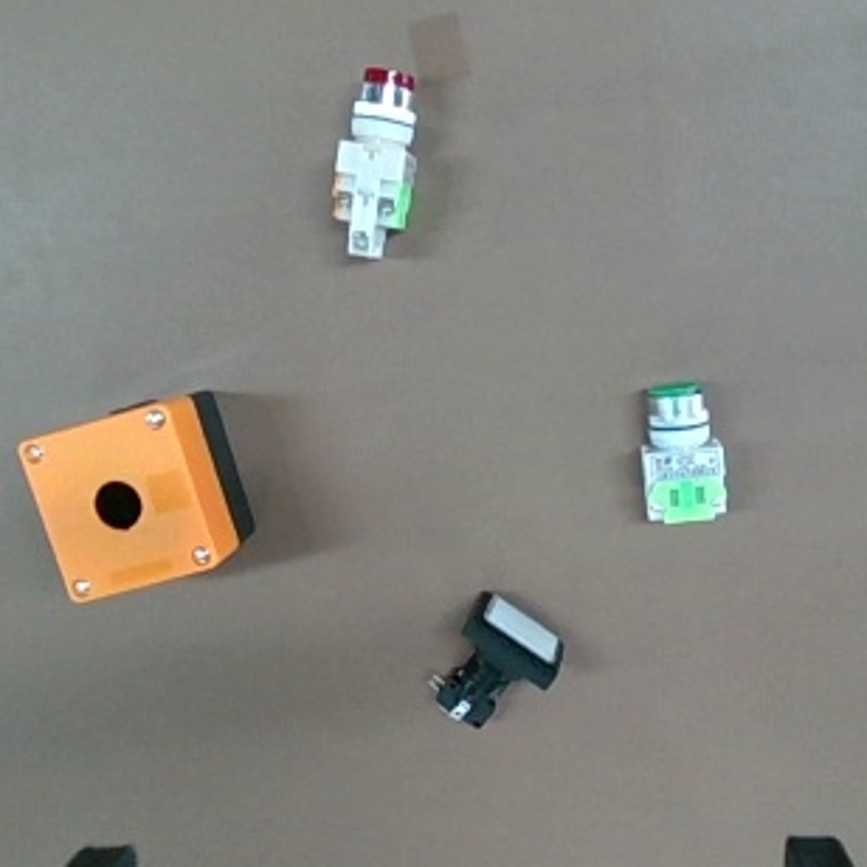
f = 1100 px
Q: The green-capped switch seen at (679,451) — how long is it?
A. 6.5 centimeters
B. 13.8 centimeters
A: A
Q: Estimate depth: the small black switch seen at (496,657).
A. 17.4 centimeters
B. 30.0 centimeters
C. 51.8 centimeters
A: C
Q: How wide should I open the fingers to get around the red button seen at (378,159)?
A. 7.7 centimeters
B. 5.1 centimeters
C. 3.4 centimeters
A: C
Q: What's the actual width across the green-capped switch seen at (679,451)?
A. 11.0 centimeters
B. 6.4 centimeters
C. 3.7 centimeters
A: C
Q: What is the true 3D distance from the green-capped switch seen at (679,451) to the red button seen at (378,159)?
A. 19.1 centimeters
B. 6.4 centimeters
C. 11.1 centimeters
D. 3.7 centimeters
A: A
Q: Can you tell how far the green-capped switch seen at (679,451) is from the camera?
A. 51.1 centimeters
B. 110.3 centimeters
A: A
